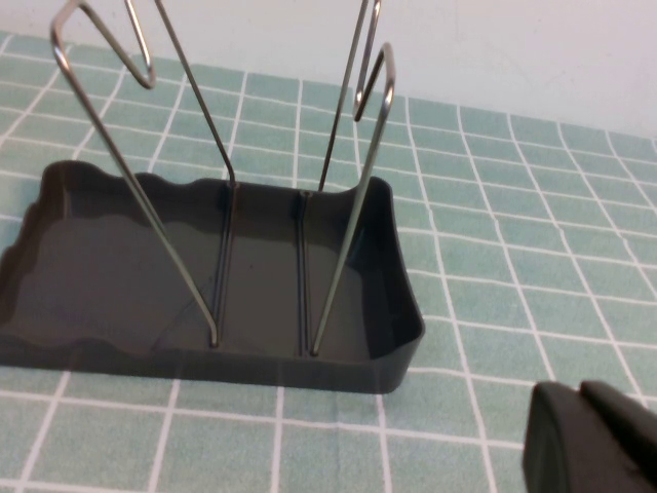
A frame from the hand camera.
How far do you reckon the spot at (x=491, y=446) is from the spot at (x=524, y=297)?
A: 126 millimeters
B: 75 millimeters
A: 126 millimeters
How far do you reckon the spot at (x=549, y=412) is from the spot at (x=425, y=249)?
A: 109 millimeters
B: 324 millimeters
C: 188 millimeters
B: 324 millimeters
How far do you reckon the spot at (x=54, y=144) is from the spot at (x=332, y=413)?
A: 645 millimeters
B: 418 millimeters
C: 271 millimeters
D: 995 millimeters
C: 271 millimeters
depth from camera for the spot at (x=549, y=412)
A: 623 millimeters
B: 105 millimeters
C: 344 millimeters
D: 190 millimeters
B: 105 millimeters
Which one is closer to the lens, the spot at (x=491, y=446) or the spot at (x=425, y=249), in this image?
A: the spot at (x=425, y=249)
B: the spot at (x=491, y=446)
B: the spot at (x=491, y=446)
